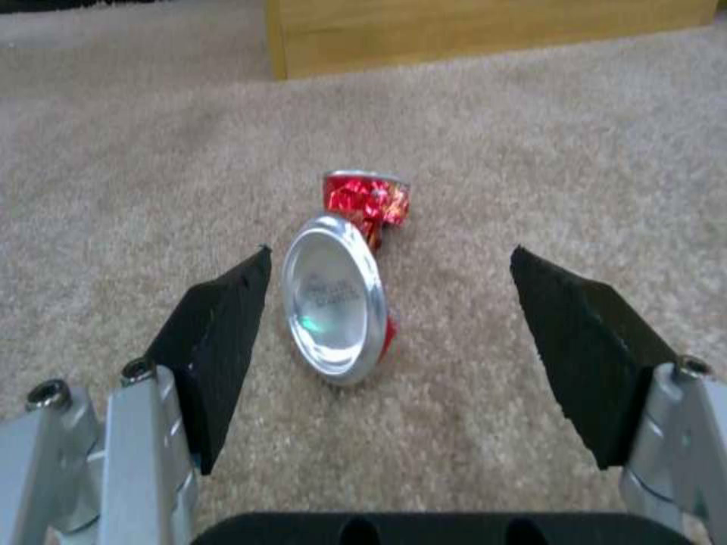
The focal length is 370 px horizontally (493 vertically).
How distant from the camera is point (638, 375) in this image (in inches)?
3.19

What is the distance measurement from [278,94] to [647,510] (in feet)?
1.362

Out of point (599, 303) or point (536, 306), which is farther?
point (536, 306)

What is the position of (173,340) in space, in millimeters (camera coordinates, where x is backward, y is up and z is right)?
(-88, -12, -47)

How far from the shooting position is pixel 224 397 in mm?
97

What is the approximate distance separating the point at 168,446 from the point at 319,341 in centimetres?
8.4

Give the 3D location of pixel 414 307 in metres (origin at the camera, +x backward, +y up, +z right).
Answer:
(-0.195, -0.014, 0.025)

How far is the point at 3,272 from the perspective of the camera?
9.27 inches

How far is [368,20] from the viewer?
1.380ft

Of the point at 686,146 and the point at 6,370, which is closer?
the point at 6,370

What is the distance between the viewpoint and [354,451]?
14.7 cm

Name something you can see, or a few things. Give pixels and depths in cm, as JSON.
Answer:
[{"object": "crushed red can", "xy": [333, 303], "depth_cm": 14.9}]

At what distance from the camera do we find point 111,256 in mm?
240

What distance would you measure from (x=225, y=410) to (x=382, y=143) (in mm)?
255

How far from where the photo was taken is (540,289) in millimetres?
118

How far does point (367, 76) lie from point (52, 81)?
44.0cm

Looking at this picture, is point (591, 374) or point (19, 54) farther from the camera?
point (19, 54)

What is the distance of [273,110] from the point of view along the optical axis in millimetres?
385
